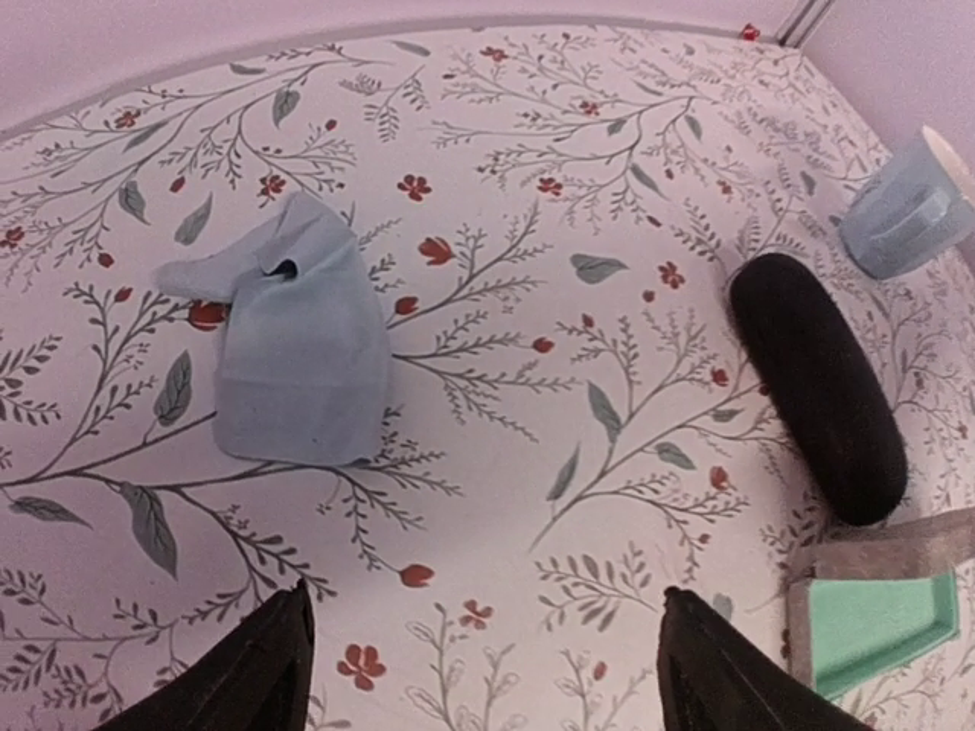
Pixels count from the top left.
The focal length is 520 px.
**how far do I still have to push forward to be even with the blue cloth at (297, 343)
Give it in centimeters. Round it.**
12 centimeters

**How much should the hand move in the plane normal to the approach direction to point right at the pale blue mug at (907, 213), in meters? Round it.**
0.28 meters to the right / 0.06 meters up

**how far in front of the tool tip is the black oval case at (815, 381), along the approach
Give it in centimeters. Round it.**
13 centimeters

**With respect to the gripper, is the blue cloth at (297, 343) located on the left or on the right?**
left

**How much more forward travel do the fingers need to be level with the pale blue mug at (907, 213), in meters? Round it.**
0.21 meters

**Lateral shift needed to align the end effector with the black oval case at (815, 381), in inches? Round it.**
6 inches to the right

